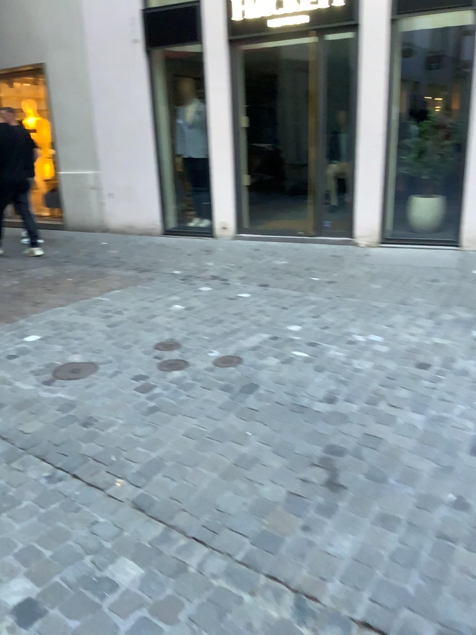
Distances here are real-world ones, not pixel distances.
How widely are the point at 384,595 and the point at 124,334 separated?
2.48m

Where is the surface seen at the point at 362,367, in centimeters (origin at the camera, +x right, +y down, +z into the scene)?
(71, 32, 299)

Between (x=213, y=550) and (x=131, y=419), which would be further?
(x=131, y=419)

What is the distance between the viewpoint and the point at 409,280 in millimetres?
4730

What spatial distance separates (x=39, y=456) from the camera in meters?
2.28

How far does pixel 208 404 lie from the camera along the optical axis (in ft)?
8.70

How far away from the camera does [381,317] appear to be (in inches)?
148

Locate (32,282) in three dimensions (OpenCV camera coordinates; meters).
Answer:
(-1.93, -0.26, 4.98)

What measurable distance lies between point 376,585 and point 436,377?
1.51 meters

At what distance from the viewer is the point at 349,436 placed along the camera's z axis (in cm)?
233

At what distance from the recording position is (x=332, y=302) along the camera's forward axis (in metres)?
4.13

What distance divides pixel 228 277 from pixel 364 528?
11.0ft

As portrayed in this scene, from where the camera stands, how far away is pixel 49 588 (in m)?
1.61

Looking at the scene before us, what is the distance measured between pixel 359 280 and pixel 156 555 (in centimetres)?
347

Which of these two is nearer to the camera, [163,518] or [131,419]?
[163,518]

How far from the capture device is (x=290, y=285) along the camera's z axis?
464 centimetres

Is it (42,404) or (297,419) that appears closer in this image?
(297,419)

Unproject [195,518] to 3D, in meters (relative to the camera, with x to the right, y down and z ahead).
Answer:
(-0.15, 0.74, 1.89)

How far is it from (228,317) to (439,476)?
6.84ft

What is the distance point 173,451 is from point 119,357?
1.12 m

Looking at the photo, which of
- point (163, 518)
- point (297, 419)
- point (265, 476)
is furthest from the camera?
point (297, 419)

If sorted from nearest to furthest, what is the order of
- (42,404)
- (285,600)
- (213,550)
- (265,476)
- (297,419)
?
(285,600), (213,550), (265,476), (297,419), (42,404)

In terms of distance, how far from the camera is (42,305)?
171 inches
